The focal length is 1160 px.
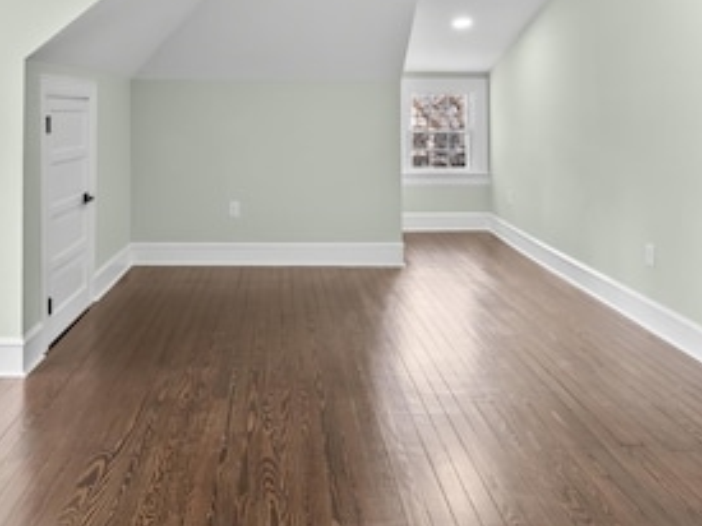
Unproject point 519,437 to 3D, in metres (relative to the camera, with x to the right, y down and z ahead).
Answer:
(0.61, 0.63, 4.22)

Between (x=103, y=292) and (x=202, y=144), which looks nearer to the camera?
(x=103, y=292)

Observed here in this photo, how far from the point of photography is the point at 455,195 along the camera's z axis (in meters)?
12.1

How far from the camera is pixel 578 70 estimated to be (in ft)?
26.3

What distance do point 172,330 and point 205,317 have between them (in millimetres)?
458

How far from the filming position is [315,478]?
3.69 m

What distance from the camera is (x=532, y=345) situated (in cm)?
601

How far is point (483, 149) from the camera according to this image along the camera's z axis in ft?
39.4

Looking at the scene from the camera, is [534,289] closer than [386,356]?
No

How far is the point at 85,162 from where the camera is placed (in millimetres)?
7109

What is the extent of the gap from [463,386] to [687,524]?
1.80 metres

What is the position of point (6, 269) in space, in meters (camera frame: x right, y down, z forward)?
(-1.58, 0.03, 5.23)

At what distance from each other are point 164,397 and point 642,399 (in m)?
1.97

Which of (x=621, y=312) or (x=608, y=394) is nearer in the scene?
(x=608, y=394)

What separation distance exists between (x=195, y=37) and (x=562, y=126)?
277 cm

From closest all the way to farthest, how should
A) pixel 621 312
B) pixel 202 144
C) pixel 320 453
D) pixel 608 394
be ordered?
pixel 320 453 < pixel 608 394 < pixel 621 312 < pixel 202 144

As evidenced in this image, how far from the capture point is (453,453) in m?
4.01

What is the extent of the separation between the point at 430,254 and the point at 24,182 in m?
5.33

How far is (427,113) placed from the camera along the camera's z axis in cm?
1217

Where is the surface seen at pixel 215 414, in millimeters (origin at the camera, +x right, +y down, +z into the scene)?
(-529, 592, 4492)

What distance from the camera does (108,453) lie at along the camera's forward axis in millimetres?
3968

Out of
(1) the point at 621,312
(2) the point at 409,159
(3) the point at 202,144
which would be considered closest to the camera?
(1) the point at 621,312

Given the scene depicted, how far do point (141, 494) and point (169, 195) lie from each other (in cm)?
584
